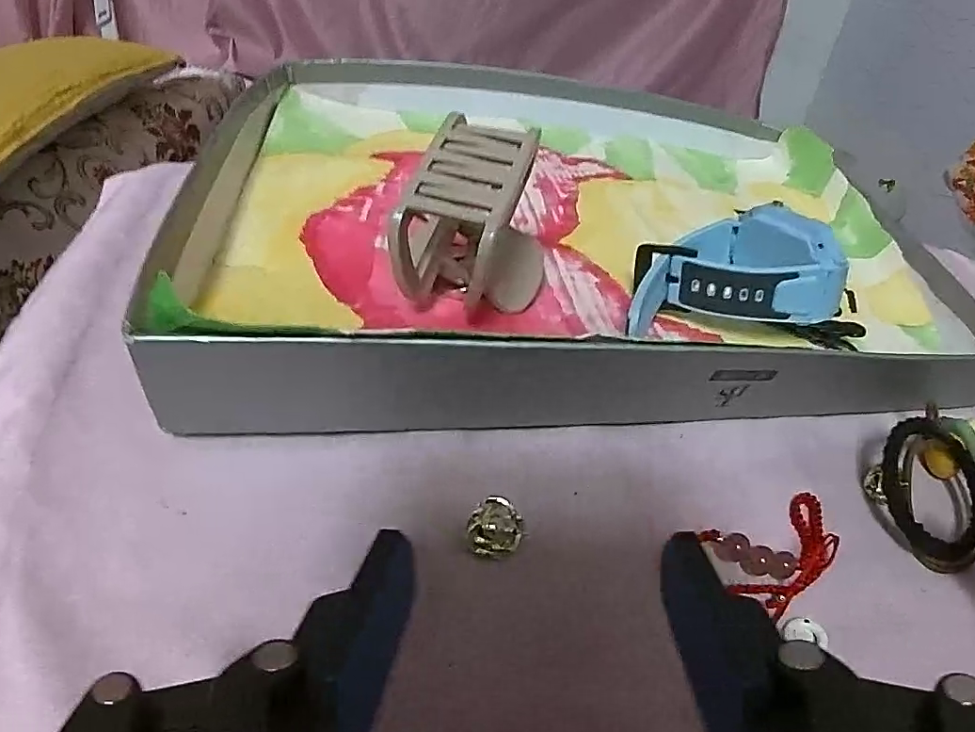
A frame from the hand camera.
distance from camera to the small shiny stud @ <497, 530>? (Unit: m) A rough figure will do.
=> 0.14 meters
